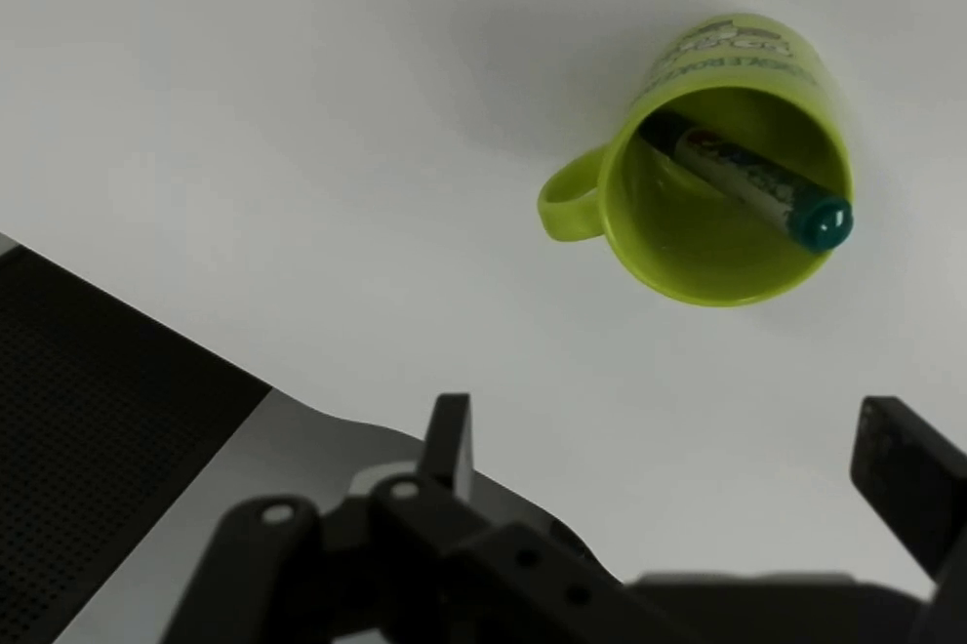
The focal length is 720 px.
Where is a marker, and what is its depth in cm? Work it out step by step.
Pixel: (796, 206)
Opposite edges: (734, 198), (757, 154)
Size in pixels = √((757 - 734)² + (198 - 154)²) = 50 px
True size ≈ 1.7 cm
Distance = focal length × true size / size in pixels = 720 × 1.7 / 50 = 24.5 cm
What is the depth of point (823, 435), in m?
0.409
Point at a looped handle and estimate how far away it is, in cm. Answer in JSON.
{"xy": [571, 203], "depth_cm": 28.0}
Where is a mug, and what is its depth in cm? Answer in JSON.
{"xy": [740, 76], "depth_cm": 22.3}
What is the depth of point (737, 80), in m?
0.223
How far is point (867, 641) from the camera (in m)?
0.086
